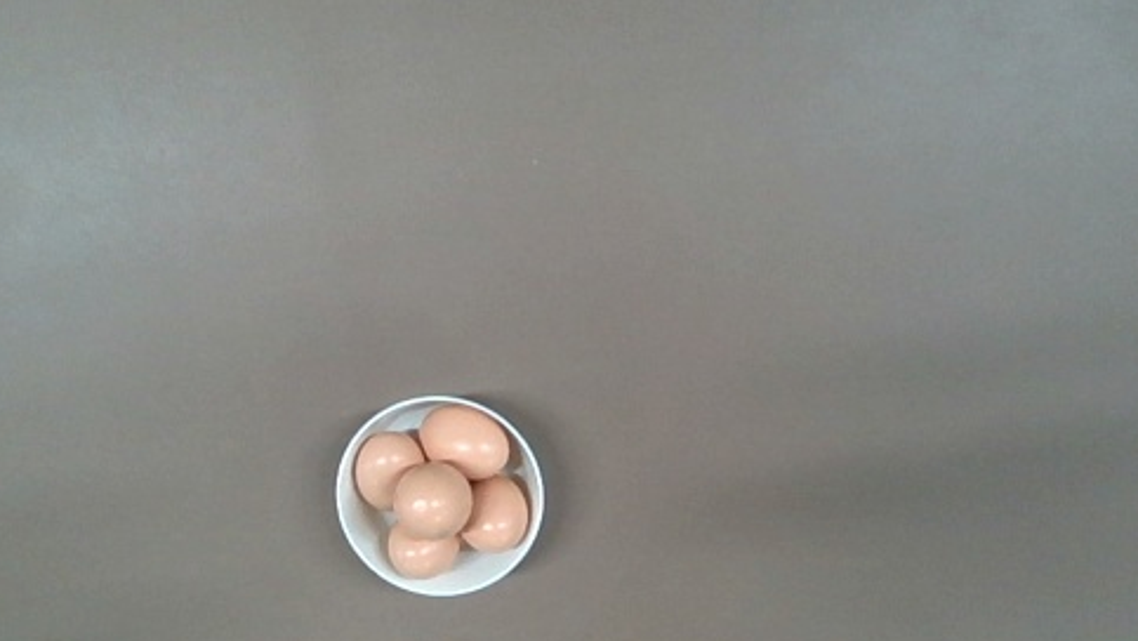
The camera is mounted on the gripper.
[request] If both were moved onto an empty tray, which would take up more of its surface, the round white bowl near 477,571 or the egg near 460,437?
[reply] The round white bowl.
[request] Which of the round white bowl near 477,571 or the egg near 460,437 would be the wrong answer to 'which is bigger in real life?'
[reply] The egg.
